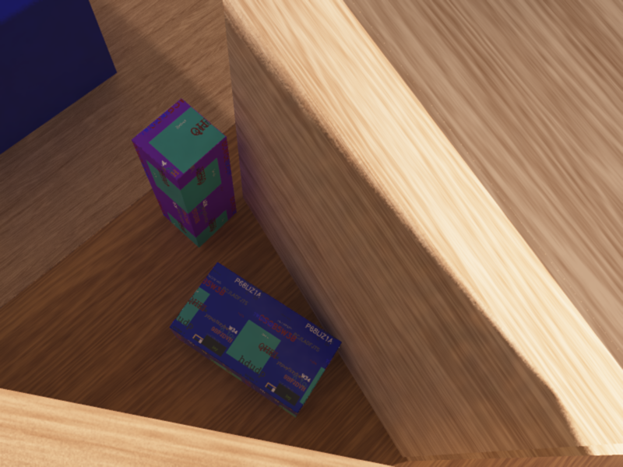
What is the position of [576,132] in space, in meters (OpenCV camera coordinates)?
(0.124, -0.047, 0.283)

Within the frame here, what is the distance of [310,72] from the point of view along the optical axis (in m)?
0.39

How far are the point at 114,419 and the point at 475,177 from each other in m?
0.20

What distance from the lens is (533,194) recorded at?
27.0cm

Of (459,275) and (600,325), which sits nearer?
(600,325)

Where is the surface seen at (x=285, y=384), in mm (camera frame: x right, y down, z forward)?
(-29, 170, 683)

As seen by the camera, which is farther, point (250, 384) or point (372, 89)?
point (250, 384)

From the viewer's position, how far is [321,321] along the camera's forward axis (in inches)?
30.11

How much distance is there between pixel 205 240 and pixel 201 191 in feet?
0.43

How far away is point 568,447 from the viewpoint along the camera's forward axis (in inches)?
12.96

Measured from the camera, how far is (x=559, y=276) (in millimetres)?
257

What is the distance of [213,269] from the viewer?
0.72 metres

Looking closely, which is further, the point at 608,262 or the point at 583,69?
the point at 583,69

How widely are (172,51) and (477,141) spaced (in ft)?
6.21

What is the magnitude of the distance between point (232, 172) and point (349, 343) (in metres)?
0.30

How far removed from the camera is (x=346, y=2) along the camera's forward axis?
0.30 metres

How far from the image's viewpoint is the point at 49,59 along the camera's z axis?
5.585 feet
